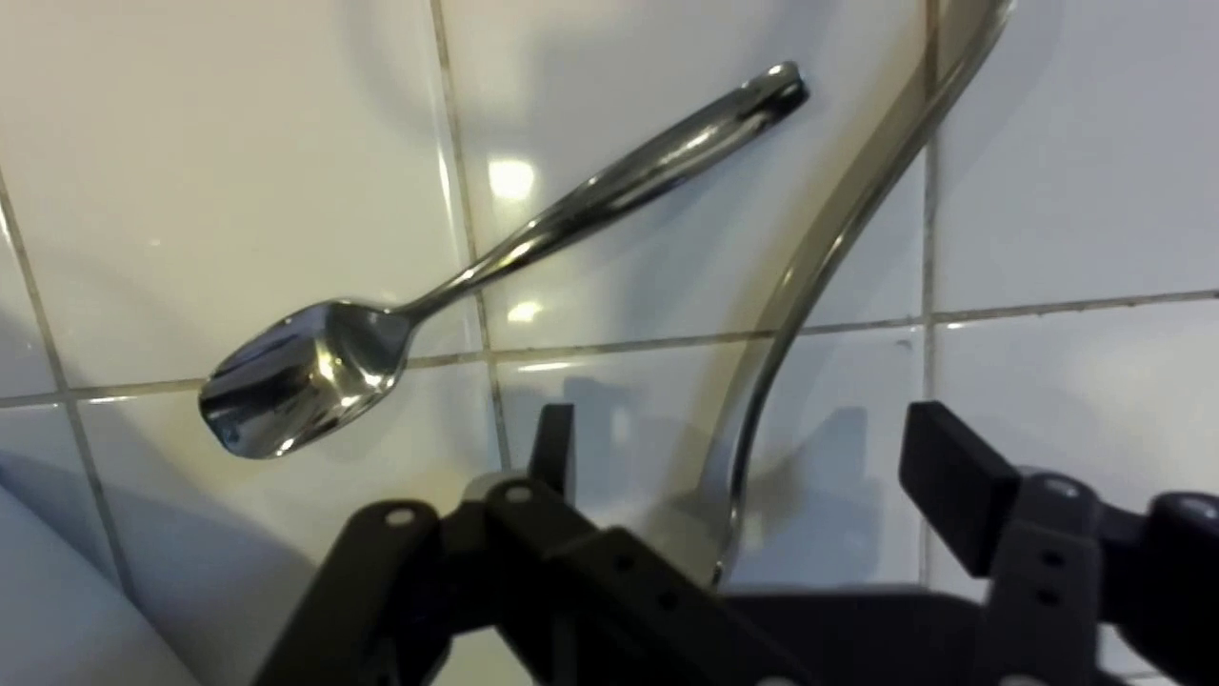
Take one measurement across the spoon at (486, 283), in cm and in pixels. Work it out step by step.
True size ≈ 13.4 cm
Edges: (208, 426), (702, 172)
Size in pixels = √((702 − 208)² + (426 − 172)²) = 555 px
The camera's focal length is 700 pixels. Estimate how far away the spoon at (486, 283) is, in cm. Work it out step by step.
Depth = focal length × true size / size in pixels = 700 × 13.4 / 555 = 16.9 cm
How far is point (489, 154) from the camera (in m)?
0.171
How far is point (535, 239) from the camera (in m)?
0.174
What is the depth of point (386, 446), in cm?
19.2
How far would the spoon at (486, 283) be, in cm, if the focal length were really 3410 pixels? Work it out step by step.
Depth = focal length × true size / size in pixels = 3410 × 13.4 / 555 = 82.3 cm
